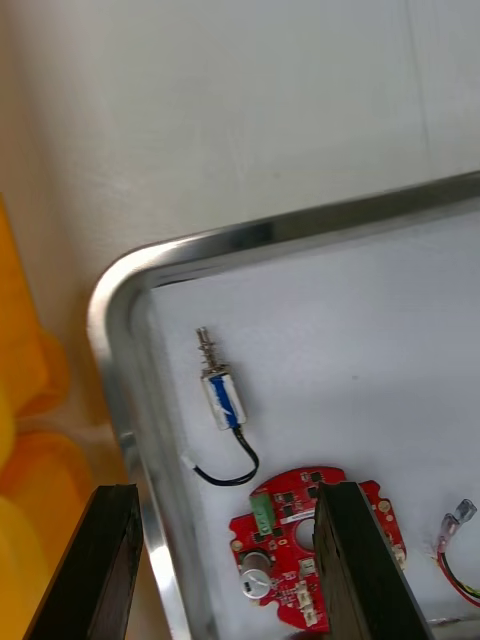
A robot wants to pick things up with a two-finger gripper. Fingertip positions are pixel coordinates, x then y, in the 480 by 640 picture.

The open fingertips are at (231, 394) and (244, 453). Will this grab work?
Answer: No

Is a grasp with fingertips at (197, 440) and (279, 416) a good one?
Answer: Yes

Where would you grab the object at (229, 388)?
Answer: [[197, 418], [263, 396]]

